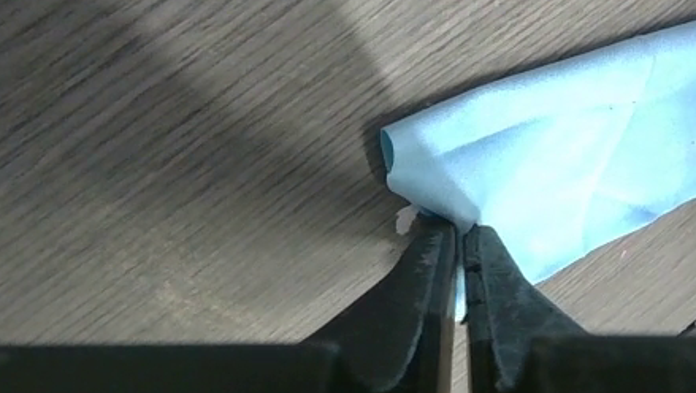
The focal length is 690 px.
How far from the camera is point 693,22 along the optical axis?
0.463 ft

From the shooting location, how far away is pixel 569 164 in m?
0.152

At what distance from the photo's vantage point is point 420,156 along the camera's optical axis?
0.126 meters

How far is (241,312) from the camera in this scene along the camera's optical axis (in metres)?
0.140

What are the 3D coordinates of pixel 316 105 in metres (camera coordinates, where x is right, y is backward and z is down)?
(-0.005, -0.113, -0.015)

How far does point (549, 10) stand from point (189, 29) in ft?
0.215

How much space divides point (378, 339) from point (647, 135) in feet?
0.366

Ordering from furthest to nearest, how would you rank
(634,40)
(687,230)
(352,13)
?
(687,230) → (634,40) → (352,13)

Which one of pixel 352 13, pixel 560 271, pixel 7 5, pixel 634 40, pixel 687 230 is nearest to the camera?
pixel 7 5

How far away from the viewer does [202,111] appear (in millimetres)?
105

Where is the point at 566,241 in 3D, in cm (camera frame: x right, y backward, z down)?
(5.6, -17.1, 1.2)

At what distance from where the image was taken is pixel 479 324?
0.088m

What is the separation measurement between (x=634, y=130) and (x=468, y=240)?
58 millimetres

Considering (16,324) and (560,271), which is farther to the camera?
(560,271)

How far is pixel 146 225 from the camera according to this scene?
11.5cm

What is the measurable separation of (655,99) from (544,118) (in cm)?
3.6

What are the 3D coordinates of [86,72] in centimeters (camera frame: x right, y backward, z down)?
(-3.3, -9.4, -1.6)

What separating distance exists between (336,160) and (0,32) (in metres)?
0.055

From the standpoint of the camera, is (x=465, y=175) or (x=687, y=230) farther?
(x=687, y=230)

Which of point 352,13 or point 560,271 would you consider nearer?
point 352,13

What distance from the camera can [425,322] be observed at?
0.288 ft

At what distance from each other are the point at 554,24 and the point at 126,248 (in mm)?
85

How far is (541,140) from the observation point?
0.141 metres
